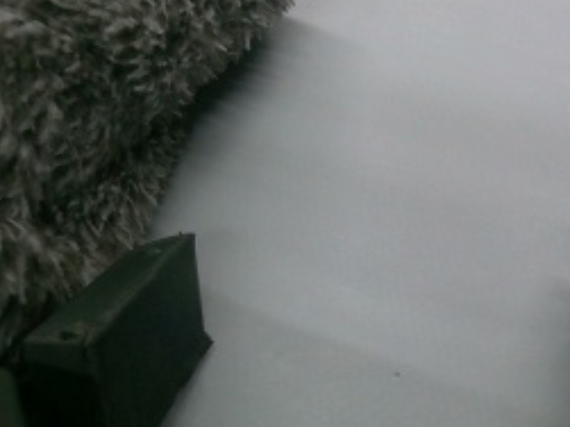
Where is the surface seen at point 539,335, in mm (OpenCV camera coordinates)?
(52, 25, 94)

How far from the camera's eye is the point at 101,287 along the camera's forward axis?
7.6cm

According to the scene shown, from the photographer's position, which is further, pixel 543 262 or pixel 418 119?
pixel 418 119

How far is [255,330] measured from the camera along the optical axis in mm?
105

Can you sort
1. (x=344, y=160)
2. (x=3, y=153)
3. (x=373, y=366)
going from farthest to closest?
(x=344, y=160)
(x=373, y=366)
(x=3, y=153)

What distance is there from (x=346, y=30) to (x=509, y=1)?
5.0cm

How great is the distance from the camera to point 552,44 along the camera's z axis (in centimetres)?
12.9

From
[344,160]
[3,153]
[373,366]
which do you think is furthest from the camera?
[344,160]

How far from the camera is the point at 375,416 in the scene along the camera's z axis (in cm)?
9.3

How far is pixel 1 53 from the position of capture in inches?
2.88

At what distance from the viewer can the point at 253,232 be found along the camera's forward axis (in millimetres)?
116

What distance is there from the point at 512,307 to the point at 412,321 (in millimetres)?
22

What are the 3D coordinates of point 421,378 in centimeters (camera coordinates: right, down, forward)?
(2.7, 3.3, 9.4)

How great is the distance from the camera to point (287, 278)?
10.9 cm

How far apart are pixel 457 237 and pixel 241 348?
0.053 meters

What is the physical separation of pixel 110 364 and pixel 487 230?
0.264 feet

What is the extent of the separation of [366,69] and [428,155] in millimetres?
32

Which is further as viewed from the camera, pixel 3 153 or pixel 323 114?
pixel 323 114

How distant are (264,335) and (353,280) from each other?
22 millimetres

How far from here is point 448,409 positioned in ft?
0.298

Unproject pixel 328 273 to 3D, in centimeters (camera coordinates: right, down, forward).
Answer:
(1.0, 1.3, 10.8)

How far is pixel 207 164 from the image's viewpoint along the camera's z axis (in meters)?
0.127

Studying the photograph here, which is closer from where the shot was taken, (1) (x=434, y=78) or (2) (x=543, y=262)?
(2) (x=543, y=262)
